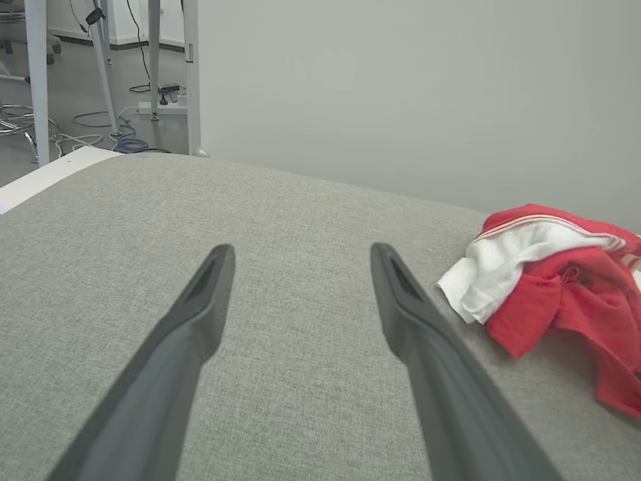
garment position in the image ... x=566, y=279
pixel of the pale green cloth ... Not found
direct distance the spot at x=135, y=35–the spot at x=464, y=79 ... 119 inches
